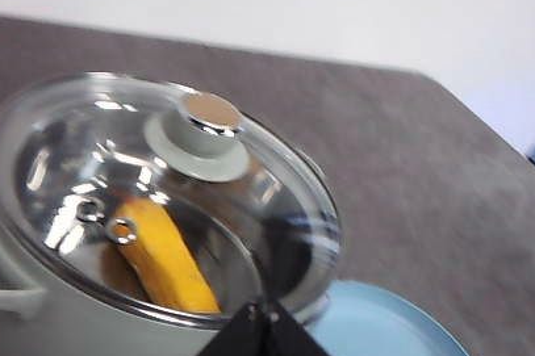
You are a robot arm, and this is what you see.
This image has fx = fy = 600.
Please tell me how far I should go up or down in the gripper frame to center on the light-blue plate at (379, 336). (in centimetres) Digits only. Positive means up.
-24

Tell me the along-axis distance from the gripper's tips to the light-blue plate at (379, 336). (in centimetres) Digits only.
35

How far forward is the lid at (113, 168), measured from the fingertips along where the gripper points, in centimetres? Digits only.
32

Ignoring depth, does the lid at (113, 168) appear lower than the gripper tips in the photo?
no

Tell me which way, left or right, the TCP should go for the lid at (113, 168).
left

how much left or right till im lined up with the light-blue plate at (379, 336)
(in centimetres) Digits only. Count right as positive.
+11

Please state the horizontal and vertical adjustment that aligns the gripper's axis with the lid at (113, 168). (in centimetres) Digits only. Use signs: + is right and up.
[-11, -7]

